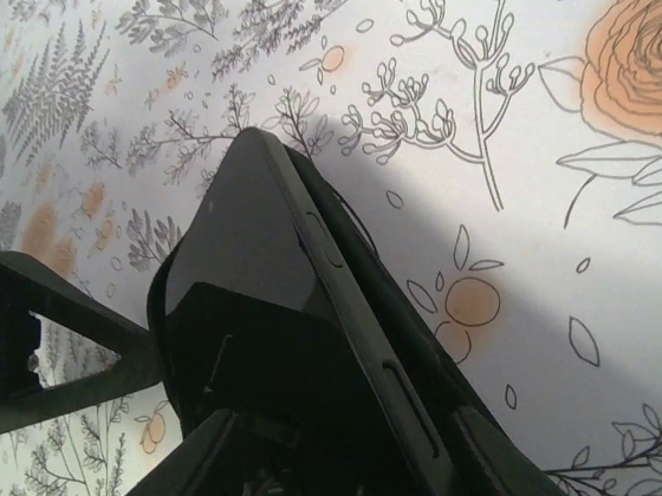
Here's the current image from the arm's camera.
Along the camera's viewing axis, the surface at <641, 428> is 8.5 cm out.
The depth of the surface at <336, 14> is 16.8 cm.
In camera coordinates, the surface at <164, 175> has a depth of 20.8 cm.
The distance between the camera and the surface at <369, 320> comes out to 9.9 cm.
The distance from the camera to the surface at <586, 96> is 10.7 cm.
